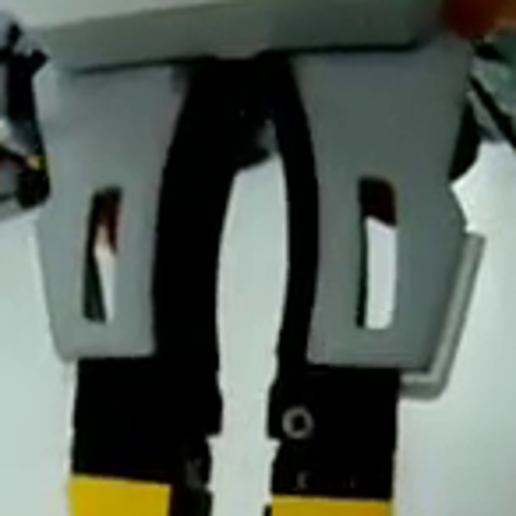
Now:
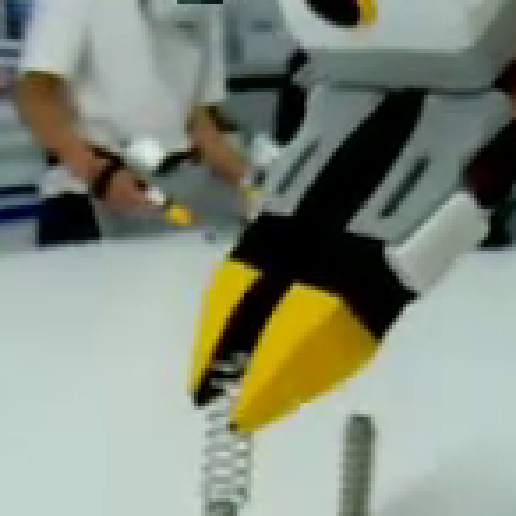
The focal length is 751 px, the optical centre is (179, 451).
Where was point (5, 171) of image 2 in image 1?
out of view
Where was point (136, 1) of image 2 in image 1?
out of view
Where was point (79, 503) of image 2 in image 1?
out of view
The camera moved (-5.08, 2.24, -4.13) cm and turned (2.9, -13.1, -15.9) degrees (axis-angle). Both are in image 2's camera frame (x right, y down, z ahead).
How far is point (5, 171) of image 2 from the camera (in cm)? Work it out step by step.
Same point in image 1: out of view, so can't triangulate
Estimated depth ≈ 248.1 cm
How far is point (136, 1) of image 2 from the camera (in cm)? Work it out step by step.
Same point in image 1: out of view, so can't triangulate
Estimated depth ≈ 123.7 cm
